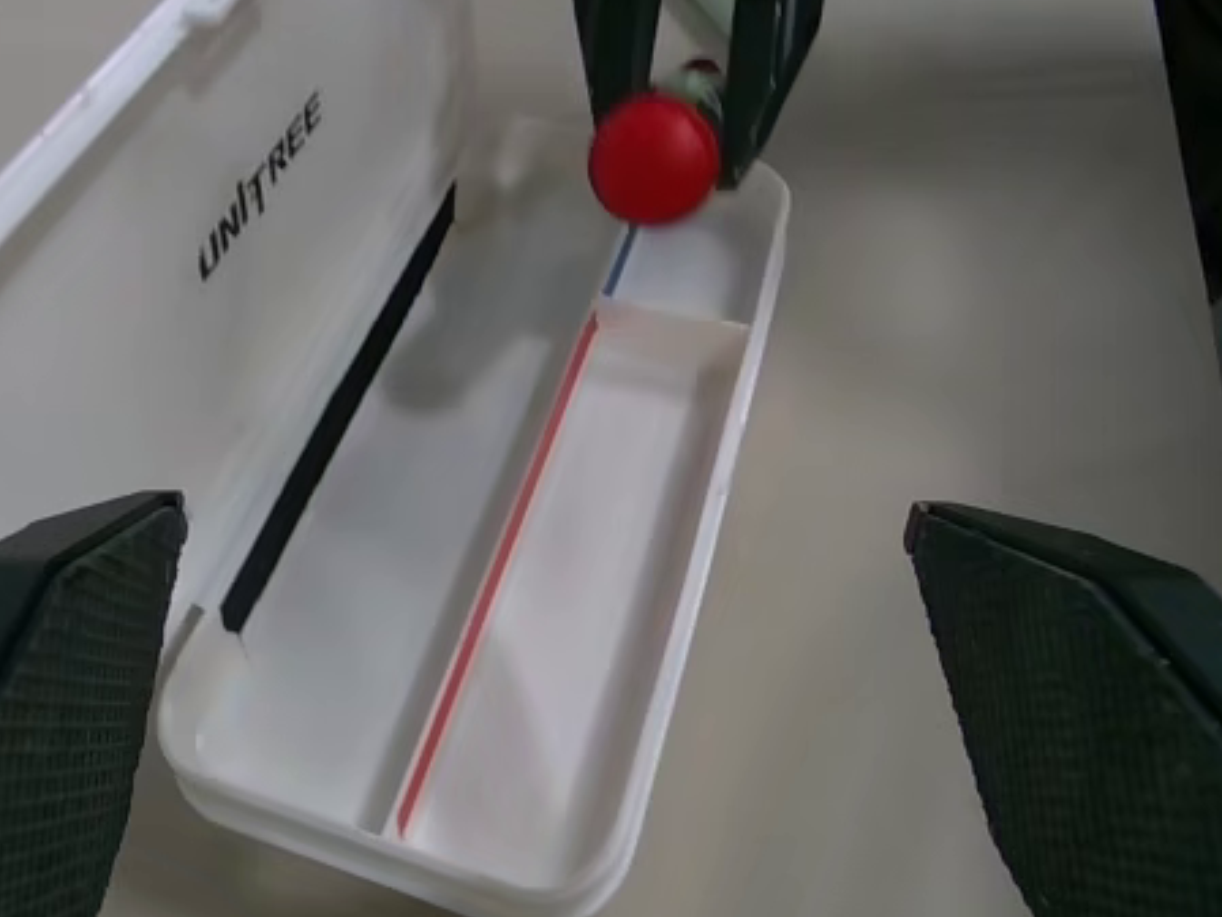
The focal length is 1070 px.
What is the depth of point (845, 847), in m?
0.175
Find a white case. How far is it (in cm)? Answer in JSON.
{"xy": [434, 711], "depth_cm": 18.7}
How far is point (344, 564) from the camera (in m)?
0.212
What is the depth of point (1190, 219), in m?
0.266
